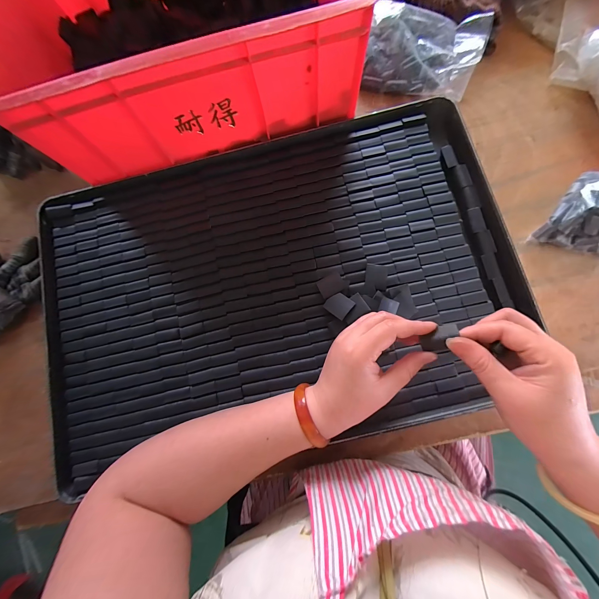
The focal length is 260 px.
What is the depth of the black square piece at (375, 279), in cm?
32.6
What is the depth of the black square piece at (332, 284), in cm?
32.8
